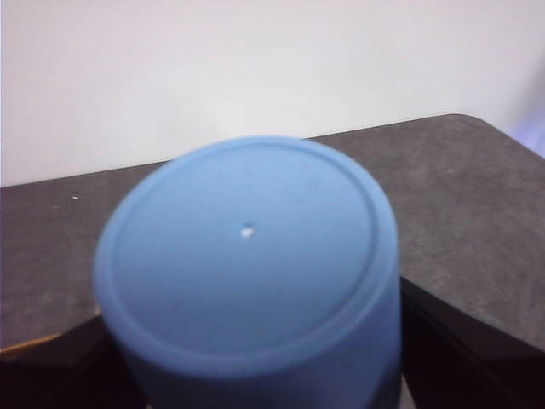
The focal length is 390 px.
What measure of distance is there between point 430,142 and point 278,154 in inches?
28.16

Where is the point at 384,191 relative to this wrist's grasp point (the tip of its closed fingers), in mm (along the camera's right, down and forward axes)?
(167, -48, 479)

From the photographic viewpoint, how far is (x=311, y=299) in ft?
0.230

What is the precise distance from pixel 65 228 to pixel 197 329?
52.4cm

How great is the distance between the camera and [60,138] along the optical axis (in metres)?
0.538

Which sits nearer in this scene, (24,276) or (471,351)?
(471,351)

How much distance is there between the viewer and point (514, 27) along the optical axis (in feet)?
2.187

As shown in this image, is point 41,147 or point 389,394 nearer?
point 389,394

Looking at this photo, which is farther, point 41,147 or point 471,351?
point 41,147

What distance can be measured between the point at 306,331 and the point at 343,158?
0.134 ft

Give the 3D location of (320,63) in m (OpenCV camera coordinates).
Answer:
(0.064, -0.216, 0.592)

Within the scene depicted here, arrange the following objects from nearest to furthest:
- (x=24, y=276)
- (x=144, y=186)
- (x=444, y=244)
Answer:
1. (x=144, y=186)
2. (x=24, y=276)
3. (x=444, y=244)

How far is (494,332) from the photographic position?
8.9cm

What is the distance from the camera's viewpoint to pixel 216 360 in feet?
0.213

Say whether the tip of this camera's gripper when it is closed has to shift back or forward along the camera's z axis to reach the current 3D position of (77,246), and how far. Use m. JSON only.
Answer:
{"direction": "forward", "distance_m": 0.360}

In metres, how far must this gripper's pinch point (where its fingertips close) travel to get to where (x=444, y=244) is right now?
0.456

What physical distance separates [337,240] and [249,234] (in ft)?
0.059

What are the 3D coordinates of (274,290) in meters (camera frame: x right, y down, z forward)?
(-0.001, 0.016, 0.072)

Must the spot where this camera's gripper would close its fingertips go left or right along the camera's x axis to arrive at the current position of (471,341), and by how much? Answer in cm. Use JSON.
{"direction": "right", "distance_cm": 4.2}

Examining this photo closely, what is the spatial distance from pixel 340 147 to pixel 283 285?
2.138 ft

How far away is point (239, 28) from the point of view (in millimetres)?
522

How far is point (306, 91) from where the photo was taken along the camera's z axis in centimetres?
61.5

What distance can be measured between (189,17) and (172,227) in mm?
487

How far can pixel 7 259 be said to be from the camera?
47.2 centimetres

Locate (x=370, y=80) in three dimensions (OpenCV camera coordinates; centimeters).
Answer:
(15.2, -20.6, 64.1)

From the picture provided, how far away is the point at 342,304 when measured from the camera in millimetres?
69

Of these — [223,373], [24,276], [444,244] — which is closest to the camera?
[223,373]
